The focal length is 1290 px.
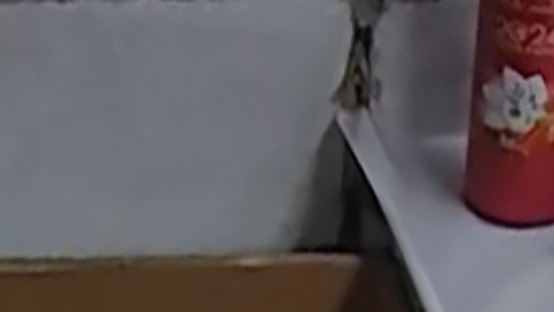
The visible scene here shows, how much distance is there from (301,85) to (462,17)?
116 mm

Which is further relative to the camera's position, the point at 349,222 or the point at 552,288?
the point at 349,222

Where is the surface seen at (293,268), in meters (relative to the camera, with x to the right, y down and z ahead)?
(0.010, 0.066, 0.761)

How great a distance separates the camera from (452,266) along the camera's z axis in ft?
2.34

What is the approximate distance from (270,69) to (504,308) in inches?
9.31

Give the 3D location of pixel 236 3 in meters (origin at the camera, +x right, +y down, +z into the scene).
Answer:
(-0.025, -0.094, 0.798)

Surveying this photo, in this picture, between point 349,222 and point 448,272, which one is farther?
point 349,222

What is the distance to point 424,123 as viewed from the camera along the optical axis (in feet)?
2.73

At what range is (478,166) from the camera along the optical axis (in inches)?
29.98

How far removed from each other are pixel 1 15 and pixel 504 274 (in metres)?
0.31

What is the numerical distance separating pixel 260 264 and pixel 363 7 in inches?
7.15

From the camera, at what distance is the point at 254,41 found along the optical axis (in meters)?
0.81

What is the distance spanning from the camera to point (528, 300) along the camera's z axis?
2.250 ft

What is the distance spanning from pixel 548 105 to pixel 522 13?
61 millimetres

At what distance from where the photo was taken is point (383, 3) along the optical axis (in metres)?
0.82

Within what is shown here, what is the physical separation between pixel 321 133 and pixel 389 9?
4.04 inches

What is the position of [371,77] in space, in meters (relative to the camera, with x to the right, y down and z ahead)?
(0.062, -0.051, 0.845)

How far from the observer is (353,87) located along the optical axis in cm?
85.7

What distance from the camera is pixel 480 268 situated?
2.332ft

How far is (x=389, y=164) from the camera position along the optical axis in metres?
0.84
